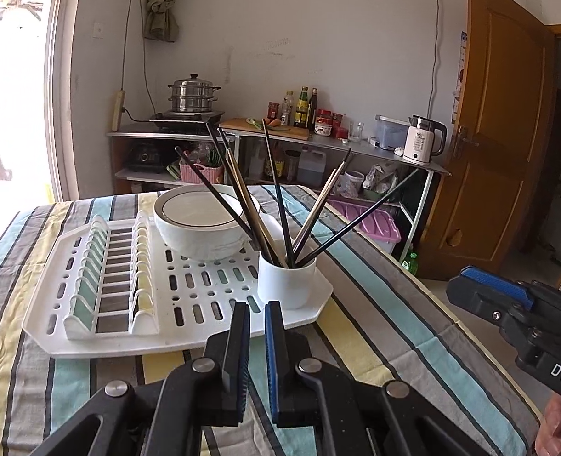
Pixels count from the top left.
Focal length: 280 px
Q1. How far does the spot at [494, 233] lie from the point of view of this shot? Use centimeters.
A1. 149 centimeters

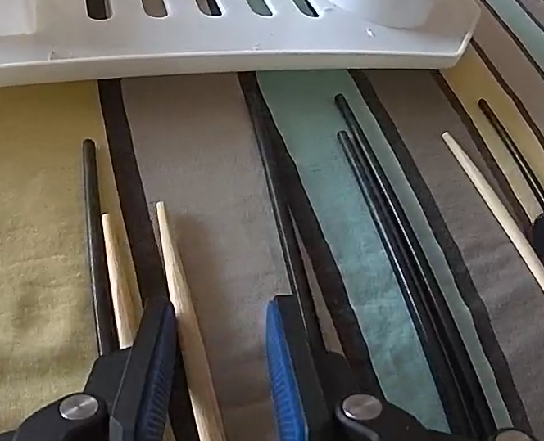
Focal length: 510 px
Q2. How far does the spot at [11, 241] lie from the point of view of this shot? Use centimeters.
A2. 13 centimeters

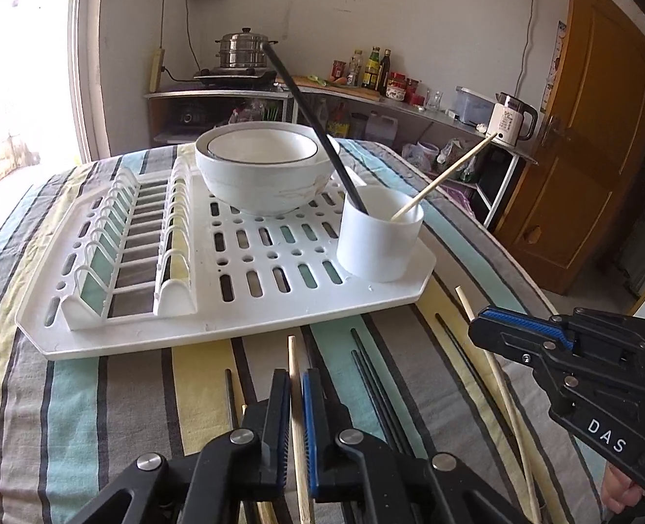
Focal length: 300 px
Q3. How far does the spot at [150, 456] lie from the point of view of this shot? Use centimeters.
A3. 6 centimeters

